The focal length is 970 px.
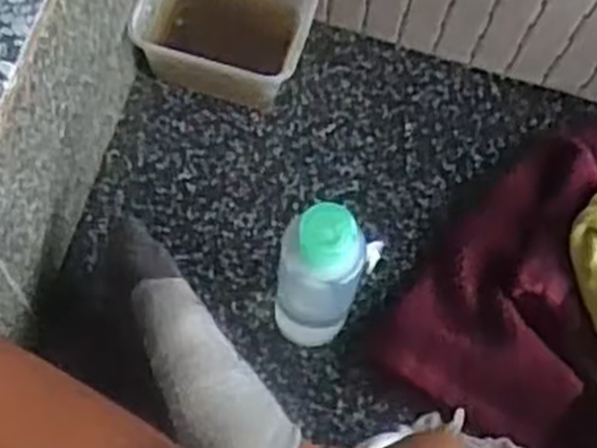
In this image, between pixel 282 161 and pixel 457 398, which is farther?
pixel 282 161

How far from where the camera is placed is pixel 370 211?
0.629m

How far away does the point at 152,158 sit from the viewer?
630 millimetres

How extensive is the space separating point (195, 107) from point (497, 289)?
22.8cm

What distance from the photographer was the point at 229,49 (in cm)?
66.5

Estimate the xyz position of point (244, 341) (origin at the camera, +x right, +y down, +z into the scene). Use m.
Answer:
(-0.033, 0.072, 0.588)

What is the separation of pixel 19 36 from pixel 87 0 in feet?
0.245

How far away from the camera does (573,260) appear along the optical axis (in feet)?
1.915

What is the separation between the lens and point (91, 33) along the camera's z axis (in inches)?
21.41

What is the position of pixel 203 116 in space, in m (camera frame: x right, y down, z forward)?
(-0.063, -0.071, 0.642)

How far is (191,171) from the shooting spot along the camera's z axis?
62.8 centimetres

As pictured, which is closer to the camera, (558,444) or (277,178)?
(558,444)

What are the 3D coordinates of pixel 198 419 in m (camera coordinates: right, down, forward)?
(-0.052, 0.102, 0.497)

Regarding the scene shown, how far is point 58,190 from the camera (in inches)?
21.83

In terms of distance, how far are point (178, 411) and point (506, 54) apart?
319 millimetres

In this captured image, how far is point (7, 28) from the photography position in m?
0.457

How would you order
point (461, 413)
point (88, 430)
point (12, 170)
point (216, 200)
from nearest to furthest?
1. point (88, 430)
2. point (12, 170)
3. point (461, 413)
4. point (216, 200)

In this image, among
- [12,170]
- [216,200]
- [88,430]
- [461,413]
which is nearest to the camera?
[88,430]

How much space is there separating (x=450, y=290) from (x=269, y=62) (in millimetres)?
200

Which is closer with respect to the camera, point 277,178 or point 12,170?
point 12,170

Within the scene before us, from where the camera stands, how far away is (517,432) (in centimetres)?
56.5

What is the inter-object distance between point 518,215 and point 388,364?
0.128 meters

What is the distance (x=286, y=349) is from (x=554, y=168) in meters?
0.205
